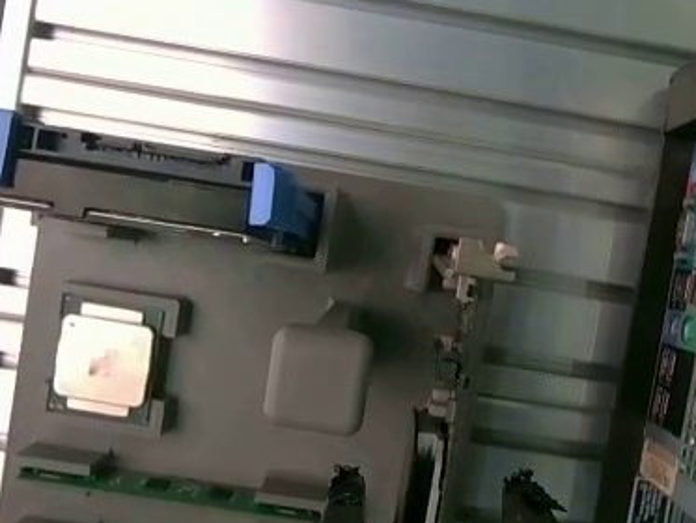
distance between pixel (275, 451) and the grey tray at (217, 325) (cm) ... 6.6
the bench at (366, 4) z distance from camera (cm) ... 36.0
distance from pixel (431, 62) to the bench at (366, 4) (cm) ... 4.3
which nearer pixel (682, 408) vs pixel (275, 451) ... pixel (682, 408)
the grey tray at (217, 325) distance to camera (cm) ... 35.5
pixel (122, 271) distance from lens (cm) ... 35.6
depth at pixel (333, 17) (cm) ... 36.0
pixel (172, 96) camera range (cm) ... 36.4
